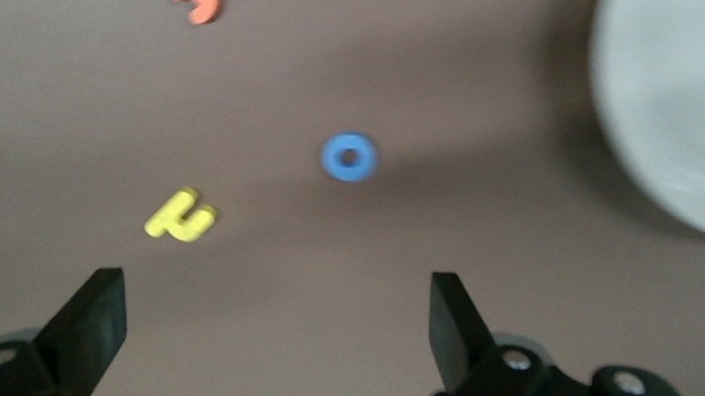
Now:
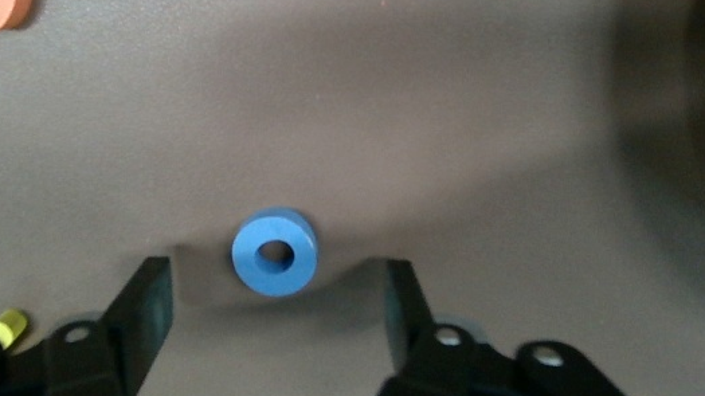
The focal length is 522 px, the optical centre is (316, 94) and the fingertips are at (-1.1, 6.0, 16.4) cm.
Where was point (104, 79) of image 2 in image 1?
[255, 54]
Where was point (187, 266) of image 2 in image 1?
[294, 162]
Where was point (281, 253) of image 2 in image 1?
[352, 155]
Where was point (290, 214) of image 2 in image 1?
[358, 135]
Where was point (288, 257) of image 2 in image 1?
[357, 158]
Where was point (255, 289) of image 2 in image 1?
[335, 176]
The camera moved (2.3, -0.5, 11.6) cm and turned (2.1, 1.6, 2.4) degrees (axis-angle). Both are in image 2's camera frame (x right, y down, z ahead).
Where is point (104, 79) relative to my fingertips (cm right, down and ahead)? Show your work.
Match in image 1: (255, 54)
Lens distortion: small
With the camera's turn undone = (255, 54) rotated by (-2.1, -1.6, -2.4) degrees = (239, 76)
Disparity in x = 239 − 104 = 135 px
Pixels from centre = 239 − 316 = -77 px
Depth = (focal length × move right − pixels from centre × move ahead) ÷ disparity = (522 × 2.3 − (-77) × 11.6) ÷ 135 = (1200.6 − (-893.2)) ÷ 135 = 2093.8 ÷ 135 = 15.5 cm
Right of the camera = (x − centre x) × depth ÷ focal length = (104 − 316) × 15.5 ÷ 522 = -6.3 cm
Down from the camera = (y − centre y) × depth ÷ focal length = (79 − 94) × 15.5 ÷ 522 = -0.4 cm
From the fingertips = (right, down, depth) − fingertips = (-6.3, -0.4, 15.5) − (-1.1, 6.0, 16.4) = (-5.2, -6.4, -0.9) cm
Would closing now pinch that exact spot? no
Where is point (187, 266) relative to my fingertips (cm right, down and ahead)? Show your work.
Match in image 1: (294, 162)
Lens distortion: small
With the camera's turn undone = (294, 162) rotated by (-2.1, -1.6, -2.4) degrees = (283, 183)
Disparity in x = 283 − 187 = 96 px
Pixels from centre = 283 − 316 = -33 px
Depth = (focal length × move right − pixels from centre × move ahead) ÷ disparity = (522 × 2.3 − (-33) × 11.6) ÷ 96 = (1200.6 − (-382.8)) ÷ 96 = 1583.4 ÷ 96 = 16.5 cm
Right of the camera = (x − centre x) × depth ÷ focal length = (187 − 316) × 16.5 ÷ 522 = -4.1 cm
Down from the camera = (y − centre y) × depth ÷ focal length = (266 − 94) × 16.5 ÷ 522 = 5.4 cm
From the fingertips = (right, down, depth) − fingertips = (-4.1, 5.4, 16.5) − (-1.1, 6.0, 16.4) = (-3.0, -0.6, 0.1) cm
Would closing now pinch that exact spot? maybe
